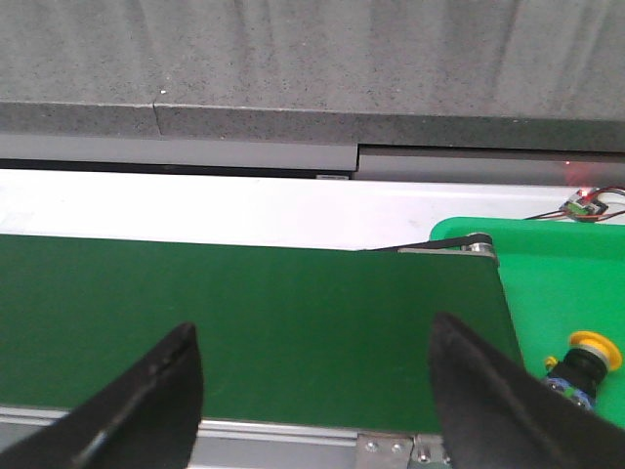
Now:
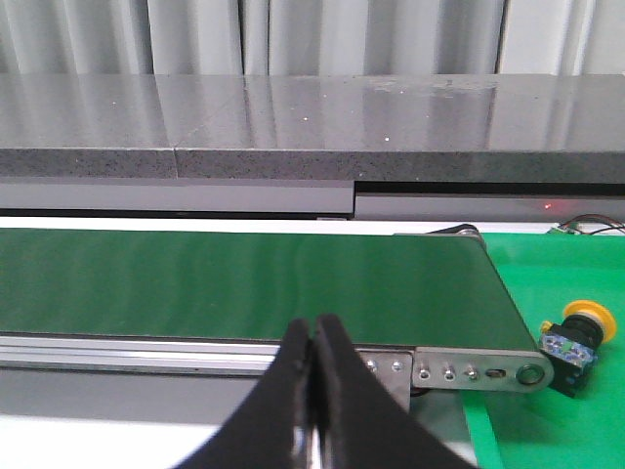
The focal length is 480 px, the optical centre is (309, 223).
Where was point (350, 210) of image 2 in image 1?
[353, 168]
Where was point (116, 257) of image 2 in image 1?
[100, 283]
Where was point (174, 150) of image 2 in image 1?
[153, 107]
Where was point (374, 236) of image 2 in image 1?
[378, 253]
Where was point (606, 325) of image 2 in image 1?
[611, 359]
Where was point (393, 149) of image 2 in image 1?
[404, 109]
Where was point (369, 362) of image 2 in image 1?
[369, 444]
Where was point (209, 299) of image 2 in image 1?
[202, 354]
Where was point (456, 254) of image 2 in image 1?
[466, 284]
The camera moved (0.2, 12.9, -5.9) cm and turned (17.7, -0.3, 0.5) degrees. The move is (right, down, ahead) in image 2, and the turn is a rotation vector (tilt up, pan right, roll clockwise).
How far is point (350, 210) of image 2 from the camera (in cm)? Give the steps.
Same point in image 1: (353, 168)
Lens distortion: small
Without the rotation = (353, 168) rotated by (-17.7, 0.3, -0.5) degrees = (356, 317)
Parallax in y = 317 - 210 = 107 px
Pixels from centre = 317 - 223 = 94 px
Depth = (focal length * move down - pixels from centre * move ahead) / parallax = (480 * 12.9 - 94 * (-5.9)) / 107 = (6192 - (-554.6)) / 107 = 6746.6 / 107 = 63.1 cm
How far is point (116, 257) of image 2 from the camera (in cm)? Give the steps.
Same point in image 1: (100, 283)
Lens distortion: small
Without the rotation = (100, 283) rotated by (-17.7, 0.3, -0.5) degrees = (85, 447)
Parallax in y = 447 - 257 = 190 px
Pixels from centre = 447 - 223 = 224 px
Depth = (focal length * move down - pixels from centre * move ahead) / parallax = (480 * 12.9 - 224 * (-5.9)) / 190 = (6192 - (-1321.6)) / 190 = 7513.6 / 190 = 39.5 cm
